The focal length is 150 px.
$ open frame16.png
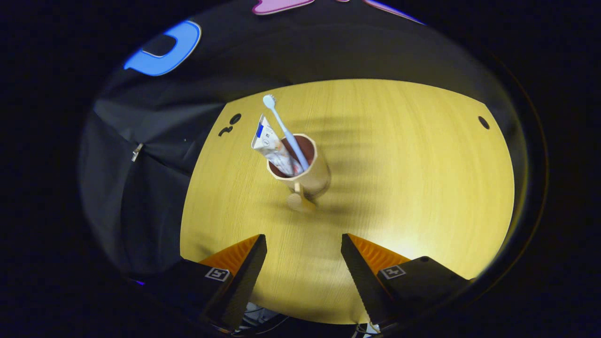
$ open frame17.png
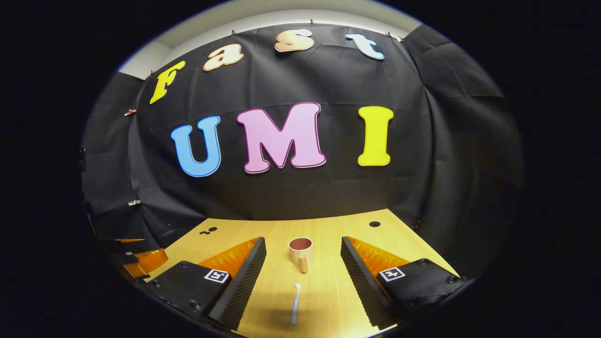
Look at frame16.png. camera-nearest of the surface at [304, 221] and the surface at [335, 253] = The surface at [335, 253]
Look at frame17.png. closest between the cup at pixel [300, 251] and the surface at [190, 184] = The cup at pixel [300, 251]
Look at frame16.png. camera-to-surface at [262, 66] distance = 0.305 m
